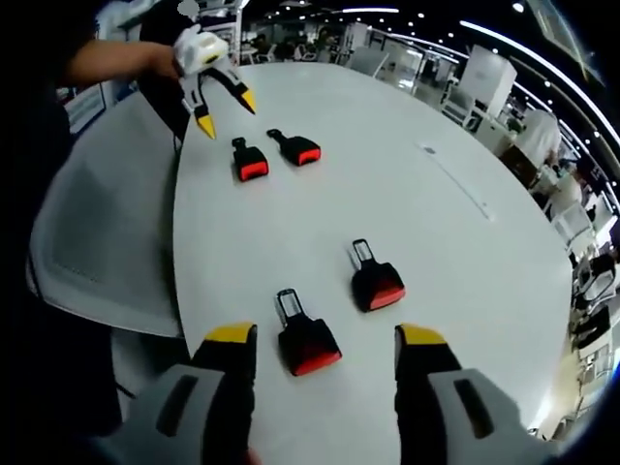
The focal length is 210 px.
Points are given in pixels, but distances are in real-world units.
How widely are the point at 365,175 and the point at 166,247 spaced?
0.353m

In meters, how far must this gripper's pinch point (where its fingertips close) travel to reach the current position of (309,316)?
0.082

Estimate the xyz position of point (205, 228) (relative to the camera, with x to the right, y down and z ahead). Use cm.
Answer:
(-15.1, -1.2, 25.1)

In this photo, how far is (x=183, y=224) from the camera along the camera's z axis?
249 mm

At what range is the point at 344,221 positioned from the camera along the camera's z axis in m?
0.282

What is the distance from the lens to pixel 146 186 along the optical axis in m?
0.241

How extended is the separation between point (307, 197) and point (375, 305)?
0.183m

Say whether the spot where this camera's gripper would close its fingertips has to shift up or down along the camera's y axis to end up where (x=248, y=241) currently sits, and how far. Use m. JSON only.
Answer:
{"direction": "up", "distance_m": 0.056}

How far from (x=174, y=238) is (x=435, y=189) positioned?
0.470m

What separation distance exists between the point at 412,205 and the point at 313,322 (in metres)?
0.254

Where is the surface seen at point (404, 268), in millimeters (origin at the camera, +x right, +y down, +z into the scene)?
(115, 42, 249)

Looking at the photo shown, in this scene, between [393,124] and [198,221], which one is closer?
[198,221]

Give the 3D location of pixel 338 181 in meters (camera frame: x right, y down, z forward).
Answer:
(0.036, -0.092, 0.331)

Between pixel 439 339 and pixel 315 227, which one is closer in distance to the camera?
pixel 439 339

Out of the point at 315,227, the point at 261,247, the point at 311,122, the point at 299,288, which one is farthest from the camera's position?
the point at 311,122

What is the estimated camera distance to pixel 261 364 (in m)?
0.168

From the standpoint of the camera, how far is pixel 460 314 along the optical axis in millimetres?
216

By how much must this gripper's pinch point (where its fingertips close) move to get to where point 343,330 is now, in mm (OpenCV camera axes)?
(24, 37, 73)

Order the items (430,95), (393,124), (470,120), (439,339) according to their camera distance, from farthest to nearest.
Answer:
1. (430,95)
2. (470,120)
3. (393,124)
4. (439,339)

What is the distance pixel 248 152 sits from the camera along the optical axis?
31.2 centimetres

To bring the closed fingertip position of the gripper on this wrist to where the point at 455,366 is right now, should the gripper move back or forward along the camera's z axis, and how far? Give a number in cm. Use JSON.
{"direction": "back", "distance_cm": 6.6}

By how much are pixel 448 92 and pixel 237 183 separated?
11.438ft

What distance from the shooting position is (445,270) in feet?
0.834

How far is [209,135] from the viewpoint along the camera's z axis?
27.5 centimetres

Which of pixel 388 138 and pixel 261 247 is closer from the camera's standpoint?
pixel 261 247

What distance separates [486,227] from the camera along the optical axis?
32.6 cm

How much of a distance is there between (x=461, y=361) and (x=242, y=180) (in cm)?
41.3
